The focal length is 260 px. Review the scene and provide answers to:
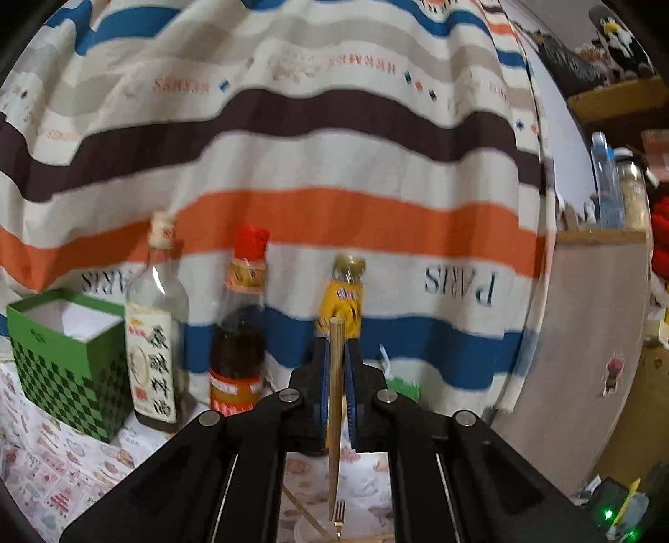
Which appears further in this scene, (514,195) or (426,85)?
(426,85)

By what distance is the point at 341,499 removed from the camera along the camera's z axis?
0.256m

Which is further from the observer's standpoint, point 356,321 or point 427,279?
point 427,279

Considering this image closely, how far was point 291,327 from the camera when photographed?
0.280 meters

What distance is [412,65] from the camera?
0.254 metres

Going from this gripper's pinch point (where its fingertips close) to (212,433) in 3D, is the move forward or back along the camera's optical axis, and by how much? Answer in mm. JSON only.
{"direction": "back", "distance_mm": 72}

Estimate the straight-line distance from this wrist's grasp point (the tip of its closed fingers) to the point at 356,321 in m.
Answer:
0.133

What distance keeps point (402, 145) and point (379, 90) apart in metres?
0.075

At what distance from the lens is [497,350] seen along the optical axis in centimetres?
23.6

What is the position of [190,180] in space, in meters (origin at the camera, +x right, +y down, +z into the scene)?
(-0.182, -0.125, 0.273)

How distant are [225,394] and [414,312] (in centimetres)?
25.0

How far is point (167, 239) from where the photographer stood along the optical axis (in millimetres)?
220

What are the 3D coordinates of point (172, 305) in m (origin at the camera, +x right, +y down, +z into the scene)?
(-0.163, 0.027, 0.223)

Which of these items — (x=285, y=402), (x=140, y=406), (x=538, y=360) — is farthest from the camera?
(x=538, y=360)

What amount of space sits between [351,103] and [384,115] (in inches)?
1.58

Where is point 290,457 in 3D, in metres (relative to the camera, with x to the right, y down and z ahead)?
(-0.051, 0.215, 0.253)

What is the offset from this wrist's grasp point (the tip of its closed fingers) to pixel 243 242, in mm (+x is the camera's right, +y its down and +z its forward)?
(-88, -71, 112)

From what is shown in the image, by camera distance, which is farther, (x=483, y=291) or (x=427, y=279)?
(x=427, y=279)

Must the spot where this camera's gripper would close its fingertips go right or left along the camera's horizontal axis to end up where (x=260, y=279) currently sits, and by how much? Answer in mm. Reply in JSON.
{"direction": "left", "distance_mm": 73}

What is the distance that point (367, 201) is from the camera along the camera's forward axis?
27.0cm

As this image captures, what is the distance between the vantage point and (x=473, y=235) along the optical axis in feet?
0.807

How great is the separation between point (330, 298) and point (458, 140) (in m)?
0.269

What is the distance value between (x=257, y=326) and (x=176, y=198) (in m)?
0.201

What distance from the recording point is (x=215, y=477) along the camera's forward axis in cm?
4.7

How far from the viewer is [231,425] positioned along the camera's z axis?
0.066 metres

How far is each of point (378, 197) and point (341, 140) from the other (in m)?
0.076

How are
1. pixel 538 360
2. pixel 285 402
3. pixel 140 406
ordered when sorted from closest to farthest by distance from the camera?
pixel 285 402, pixel 140 406, pixel 538 360
